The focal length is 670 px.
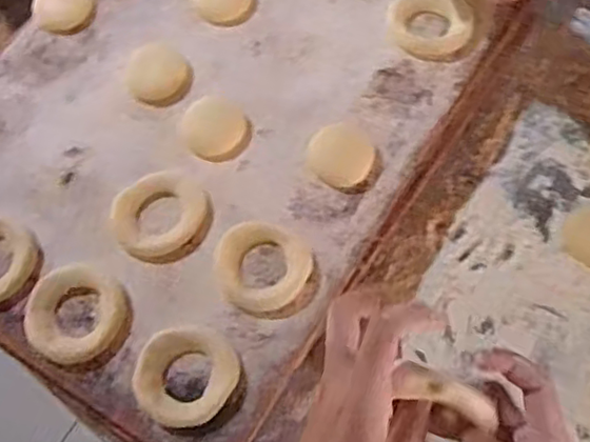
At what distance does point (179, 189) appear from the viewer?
0.608 meters

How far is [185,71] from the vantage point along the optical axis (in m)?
0.658

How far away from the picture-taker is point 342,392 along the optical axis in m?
0.396

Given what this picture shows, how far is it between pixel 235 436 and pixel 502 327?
24.8 cm

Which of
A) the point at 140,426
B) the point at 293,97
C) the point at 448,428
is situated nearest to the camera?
the point at 448,428

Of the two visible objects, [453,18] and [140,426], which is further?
[453,18]

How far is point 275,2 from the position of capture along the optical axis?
2.227ft

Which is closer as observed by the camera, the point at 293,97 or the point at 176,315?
the point at 176,315

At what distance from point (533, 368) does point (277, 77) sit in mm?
366

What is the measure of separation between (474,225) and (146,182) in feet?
1.012

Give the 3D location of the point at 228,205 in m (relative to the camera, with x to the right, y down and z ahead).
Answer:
(-0.059, -0.014, 0.597)

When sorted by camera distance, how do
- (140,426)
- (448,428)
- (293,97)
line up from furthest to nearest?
(293,97) → (140,426) → (448,428)

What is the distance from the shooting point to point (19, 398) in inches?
61.18

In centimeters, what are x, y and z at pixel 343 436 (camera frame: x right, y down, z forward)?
(2.8, 12.0, 38.8)

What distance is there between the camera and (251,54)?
66.2 centimetres

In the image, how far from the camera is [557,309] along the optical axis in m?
0.600

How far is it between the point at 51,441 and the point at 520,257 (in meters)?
1.241

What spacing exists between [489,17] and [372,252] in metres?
0.256

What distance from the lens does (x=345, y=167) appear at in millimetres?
602

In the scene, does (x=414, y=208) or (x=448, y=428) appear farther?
(x=414, y=208)

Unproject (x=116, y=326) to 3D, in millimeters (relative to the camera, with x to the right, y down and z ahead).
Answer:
(-146, 86, 571)

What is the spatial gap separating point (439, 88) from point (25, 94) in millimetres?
401

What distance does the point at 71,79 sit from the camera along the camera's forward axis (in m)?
0.664
